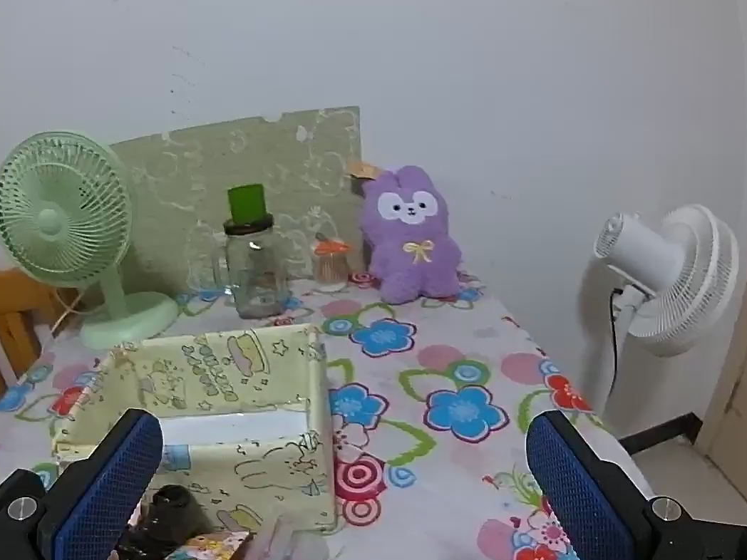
Report the depth value at the green desk fan. Give it in centimeters.
approx. 45.9 centimeters
How wide should I open the fingers to get around the purple plush rabbit in centimeters?
approx. 12.0 centimeters
Estimate the true distance between the green desk fan @ (60, 197) and the purple plush rabbit @ (404, 220). Give it in centimeters.
approx. 47.9 centimeters
Depth estimate for the purple plush rabbit, please. Give it in centimeters.
approx. 63.9 centimeters
